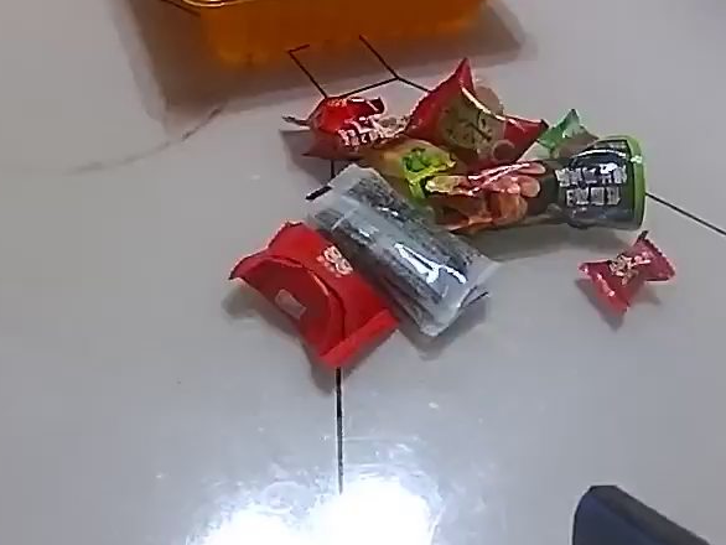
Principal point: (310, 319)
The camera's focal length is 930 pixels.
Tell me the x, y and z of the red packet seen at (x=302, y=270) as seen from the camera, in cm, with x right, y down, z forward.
(1.0, 0.1, 38.2)

